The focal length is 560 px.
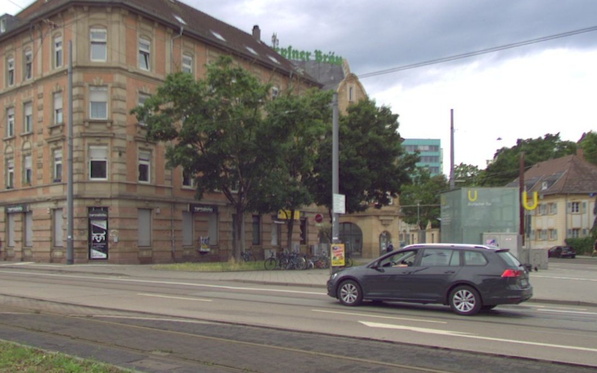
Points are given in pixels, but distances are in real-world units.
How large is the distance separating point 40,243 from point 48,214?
2014 mm

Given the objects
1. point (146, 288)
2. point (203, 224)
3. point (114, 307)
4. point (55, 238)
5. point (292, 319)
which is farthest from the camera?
point (203, 224)

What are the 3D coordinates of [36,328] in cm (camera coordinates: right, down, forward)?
(-460, 240, 917)

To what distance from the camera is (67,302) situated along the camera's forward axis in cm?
1319

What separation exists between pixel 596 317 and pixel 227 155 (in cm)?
2028

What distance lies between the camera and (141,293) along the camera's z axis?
16.6 m

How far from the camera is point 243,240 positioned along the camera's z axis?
121ft

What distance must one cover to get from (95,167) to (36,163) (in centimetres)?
383

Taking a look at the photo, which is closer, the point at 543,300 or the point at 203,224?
the point at 543,300

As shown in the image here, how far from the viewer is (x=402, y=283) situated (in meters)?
12.7

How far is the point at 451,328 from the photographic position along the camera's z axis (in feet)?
32.7

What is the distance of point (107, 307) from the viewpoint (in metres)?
12.4

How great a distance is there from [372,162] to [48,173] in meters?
21.3

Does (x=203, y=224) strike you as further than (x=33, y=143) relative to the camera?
Yes

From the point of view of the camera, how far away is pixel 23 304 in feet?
41.3

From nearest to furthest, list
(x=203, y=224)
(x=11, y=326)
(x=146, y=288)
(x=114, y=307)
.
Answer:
(x=11, y=326), (x=114, y=307), (x=146, y=288), (x=203, y=224)

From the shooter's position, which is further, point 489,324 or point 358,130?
point 358,130

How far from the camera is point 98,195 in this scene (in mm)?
32118

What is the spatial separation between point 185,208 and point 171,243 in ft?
8.75

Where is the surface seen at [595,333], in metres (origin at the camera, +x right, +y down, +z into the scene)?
(4.86, 2.39, 9.80)

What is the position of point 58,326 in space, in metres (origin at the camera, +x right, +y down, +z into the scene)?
(-4.23, 2.39, 9.24)

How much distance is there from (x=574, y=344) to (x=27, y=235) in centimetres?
3491

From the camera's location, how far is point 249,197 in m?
34.7
